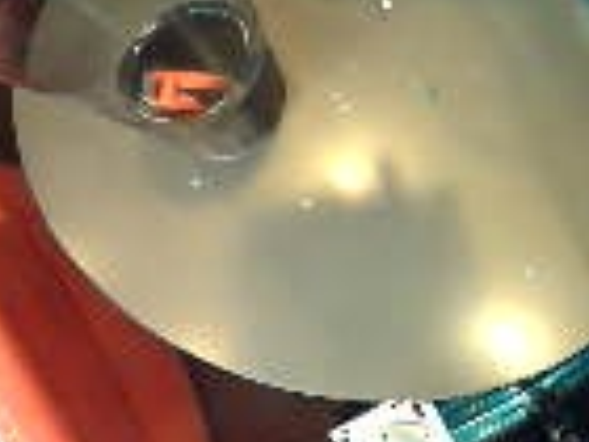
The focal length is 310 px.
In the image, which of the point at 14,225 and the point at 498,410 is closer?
the point at 498,410

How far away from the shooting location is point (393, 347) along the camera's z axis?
28.1 centimetres

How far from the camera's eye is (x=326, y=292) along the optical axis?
0.960ft

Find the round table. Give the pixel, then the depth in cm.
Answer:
(393, 208), 29.1 cm

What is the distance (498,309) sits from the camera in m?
0.272

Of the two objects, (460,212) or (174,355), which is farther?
(174,355)

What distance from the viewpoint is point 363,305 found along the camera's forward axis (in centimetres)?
28.7

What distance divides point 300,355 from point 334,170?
0.180 meters

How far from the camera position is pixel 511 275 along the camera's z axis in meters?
0.273

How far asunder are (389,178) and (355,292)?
0.108 meters

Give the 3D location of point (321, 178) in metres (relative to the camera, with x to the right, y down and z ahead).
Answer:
(0.025, -0.039, 0.301)

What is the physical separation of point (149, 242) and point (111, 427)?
0.594 m

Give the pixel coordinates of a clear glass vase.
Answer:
(191, 73)

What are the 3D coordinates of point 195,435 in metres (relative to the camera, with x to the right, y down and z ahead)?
(-0.320, 0.667, 0.808)

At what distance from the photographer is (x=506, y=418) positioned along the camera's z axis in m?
0.322

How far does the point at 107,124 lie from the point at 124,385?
2.210 ft

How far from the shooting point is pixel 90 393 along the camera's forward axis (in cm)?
56.9

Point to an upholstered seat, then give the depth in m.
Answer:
(35, 334), 0.542 m

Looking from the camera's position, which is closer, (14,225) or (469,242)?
(469,242)

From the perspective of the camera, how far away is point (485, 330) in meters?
0.271
